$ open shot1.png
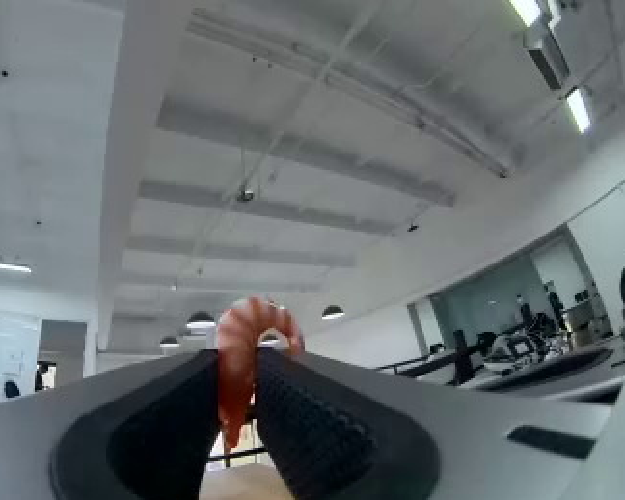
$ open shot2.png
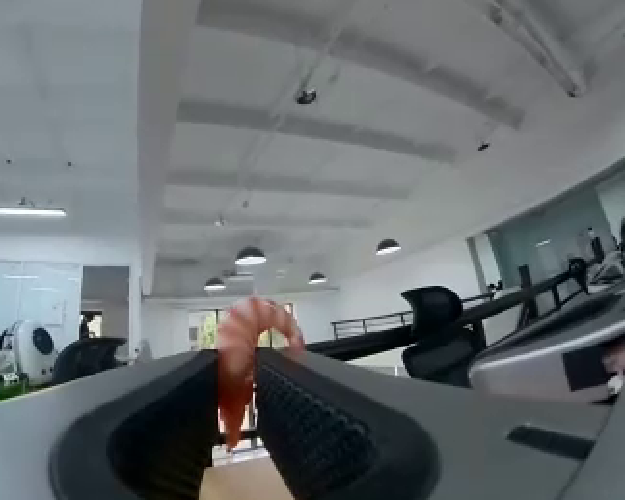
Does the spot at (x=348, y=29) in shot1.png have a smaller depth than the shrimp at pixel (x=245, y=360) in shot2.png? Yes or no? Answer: no
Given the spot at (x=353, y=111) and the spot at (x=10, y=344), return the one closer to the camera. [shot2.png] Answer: the spot at (x=10, y=344)
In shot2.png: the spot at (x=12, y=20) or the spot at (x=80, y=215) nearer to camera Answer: the spot at (x=12, y=20)
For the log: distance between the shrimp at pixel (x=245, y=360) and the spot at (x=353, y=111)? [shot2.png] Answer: about 14.1 feet
